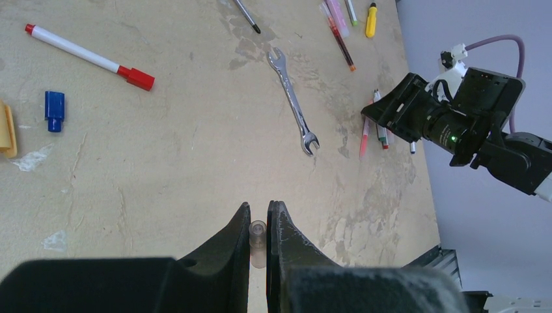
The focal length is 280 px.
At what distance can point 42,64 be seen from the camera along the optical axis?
24.0cm

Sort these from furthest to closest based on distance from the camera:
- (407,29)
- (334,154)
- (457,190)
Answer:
(407,29) > (457,190) > (334,154)

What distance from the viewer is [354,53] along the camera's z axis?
1.914ft

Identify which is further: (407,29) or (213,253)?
(407,29)

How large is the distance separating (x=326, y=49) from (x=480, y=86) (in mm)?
260

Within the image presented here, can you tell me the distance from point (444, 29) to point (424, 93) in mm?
434

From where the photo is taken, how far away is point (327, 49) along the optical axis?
1.710ft

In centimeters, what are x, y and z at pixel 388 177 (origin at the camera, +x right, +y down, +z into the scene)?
(23.1, 4.0, 59.4)

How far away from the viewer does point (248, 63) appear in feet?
1.287

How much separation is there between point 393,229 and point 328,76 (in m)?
0.336

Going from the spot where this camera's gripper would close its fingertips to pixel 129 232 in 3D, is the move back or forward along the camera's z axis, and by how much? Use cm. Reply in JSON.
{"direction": "forward", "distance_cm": 11.6}

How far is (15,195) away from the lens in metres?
0.217

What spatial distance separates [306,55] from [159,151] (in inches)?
11.93

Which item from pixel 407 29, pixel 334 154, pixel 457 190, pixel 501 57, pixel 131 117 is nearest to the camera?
pixel 131 117

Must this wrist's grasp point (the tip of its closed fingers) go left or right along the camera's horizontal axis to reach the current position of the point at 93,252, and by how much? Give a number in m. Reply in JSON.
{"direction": "left", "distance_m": 0.157}

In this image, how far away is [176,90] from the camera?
31.7cm

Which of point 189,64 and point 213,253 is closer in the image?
point 213,253

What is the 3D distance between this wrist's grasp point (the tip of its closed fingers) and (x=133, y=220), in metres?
0.183

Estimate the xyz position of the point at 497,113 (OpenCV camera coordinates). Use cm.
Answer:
(28.3, -6.0, 36.1)

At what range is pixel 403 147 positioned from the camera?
2.173ft

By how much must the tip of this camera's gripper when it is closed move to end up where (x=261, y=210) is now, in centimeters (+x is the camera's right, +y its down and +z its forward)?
(-1.7, 4.4, 21.9)

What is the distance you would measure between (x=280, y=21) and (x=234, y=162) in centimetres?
25.2

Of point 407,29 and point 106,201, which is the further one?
point 407,29

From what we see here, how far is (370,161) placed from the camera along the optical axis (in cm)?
55.8

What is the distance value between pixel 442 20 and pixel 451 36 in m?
0.057

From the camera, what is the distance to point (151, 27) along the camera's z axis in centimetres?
30.9

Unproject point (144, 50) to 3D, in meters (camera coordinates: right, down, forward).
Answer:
(-0.147, -0.117, 0.300)
